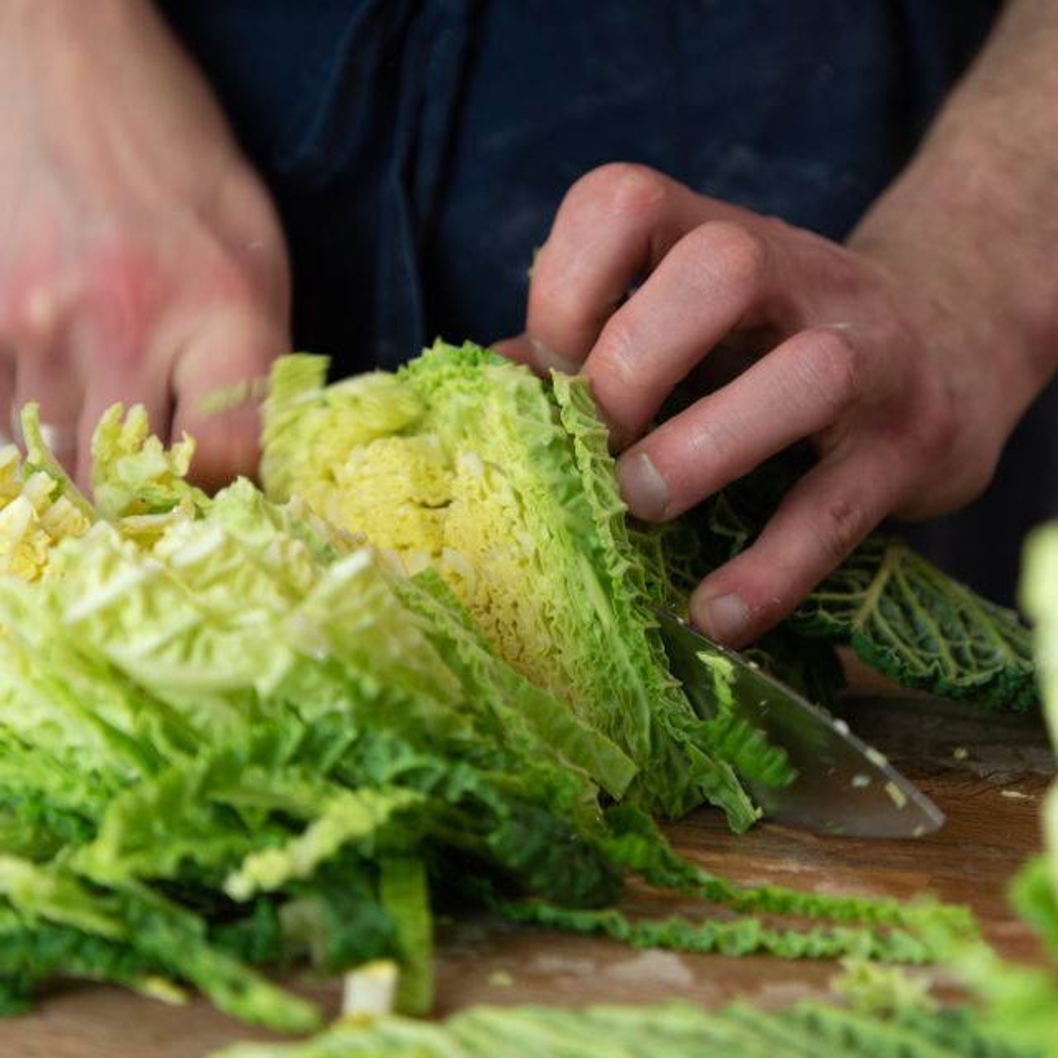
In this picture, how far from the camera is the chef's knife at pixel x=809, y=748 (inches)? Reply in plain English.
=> The chef's knife at pixel x=809, y=748 appears at a camera distance of 20.4 in.
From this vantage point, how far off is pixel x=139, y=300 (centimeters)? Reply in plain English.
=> Pixel x=139, y=300 lies at roughly 63.7 cm from the camera.
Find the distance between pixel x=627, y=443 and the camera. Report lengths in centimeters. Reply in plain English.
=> The z-distance from the camera to pixel x=627, y=443 is 55.5 cm.
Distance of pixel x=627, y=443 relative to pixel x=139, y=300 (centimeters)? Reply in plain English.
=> distance from pixel x=139, y=300 to pixel x=627, y=443 is roughly 15.8 cm
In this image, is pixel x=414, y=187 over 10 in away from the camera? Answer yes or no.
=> Yes
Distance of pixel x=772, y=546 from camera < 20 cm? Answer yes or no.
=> No
